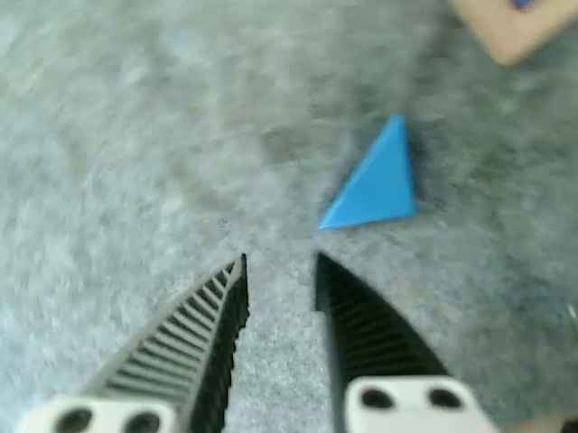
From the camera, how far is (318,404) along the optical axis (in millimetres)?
176

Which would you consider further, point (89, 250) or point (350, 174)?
point (89, 250)

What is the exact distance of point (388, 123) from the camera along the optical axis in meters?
0.147

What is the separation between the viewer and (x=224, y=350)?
0.321 feet

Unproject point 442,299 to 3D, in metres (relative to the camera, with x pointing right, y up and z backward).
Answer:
(0.059, -0.031, -0.155)

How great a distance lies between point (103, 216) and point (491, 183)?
0.158m

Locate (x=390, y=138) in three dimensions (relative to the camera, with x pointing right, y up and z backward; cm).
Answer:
(3.7, 2.8, -14.5)

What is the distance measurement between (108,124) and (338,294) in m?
0.125

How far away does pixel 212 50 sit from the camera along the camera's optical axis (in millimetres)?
156

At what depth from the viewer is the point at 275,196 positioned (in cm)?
16.1

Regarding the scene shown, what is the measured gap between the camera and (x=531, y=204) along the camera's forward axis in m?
0.142

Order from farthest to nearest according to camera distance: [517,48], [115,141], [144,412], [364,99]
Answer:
[115,141], [364,99], [517,48], [144,412]

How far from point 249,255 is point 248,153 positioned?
42 millimetres

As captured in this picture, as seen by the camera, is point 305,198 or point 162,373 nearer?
point 162,373

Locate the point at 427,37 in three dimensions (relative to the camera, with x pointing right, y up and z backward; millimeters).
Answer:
(47, 61, -139)

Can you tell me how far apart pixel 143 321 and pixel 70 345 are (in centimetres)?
4.4

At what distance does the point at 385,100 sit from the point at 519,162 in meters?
0.050

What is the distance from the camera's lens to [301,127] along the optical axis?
0.505ft

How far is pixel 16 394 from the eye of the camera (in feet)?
0.703

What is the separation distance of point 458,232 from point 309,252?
0.056m

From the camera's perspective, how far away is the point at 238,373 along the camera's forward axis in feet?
0.596

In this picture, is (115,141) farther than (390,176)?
Yes

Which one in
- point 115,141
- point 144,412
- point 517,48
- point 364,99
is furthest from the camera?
point 115,141
